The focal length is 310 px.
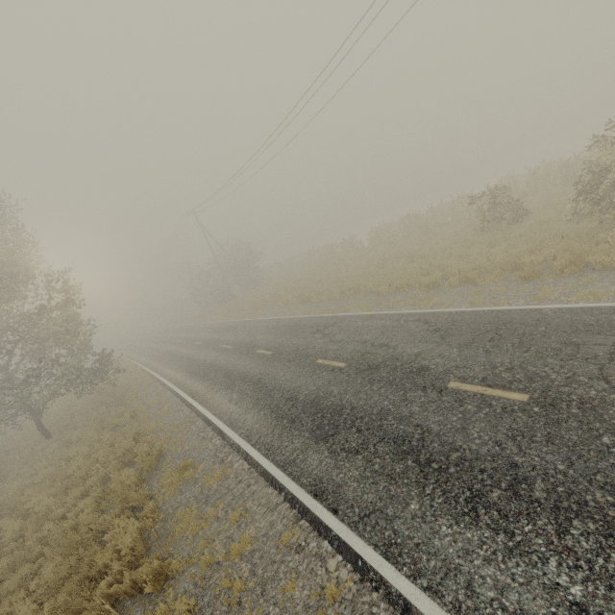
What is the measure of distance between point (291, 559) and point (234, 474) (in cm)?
304

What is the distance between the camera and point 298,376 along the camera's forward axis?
10422 mm

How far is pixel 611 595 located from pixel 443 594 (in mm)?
1607

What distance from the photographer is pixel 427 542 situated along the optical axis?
418cm

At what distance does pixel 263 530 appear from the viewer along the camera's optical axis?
576 centimetres

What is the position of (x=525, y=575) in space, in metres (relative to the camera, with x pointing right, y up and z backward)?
(2.42, -2.98, -3.43)

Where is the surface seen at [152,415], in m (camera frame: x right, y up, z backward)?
(-7.12, -4.96, -14.12)

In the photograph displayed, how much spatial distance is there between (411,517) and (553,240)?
446 inches

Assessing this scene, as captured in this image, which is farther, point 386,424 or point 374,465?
point 386,424

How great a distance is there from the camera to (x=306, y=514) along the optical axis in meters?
5.57

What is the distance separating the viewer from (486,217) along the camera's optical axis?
16516mm

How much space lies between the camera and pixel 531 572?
3.42m

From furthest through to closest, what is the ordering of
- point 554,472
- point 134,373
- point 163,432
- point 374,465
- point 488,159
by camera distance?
point 488,159 > point 134,373 > point 163,432 > point 374,465 > point 554,472

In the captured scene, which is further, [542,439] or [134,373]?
[134,373]

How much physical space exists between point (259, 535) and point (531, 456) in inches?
189

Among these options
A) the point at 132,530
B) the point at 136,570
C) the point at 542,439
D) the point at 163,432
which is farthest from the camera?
the point at 163,432

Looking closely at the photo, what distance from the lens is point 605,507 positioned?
3602mm

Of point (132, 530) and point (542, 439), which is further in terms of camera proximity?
point (132, 530)

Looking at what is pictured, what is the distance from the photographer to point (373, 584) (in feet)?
13.5

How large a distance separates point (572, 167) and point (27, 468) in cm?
3242

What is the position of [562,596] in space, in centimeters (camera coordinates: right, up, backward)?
(262, -296, -315)

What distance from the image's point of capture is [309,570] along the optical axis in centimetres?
473
